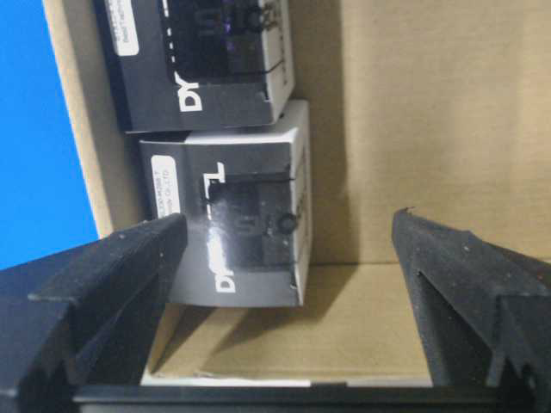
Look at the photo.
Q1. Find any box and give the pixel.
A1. (228,216)

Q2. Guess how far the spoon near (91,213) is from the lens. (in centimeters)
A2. can't see any spoon

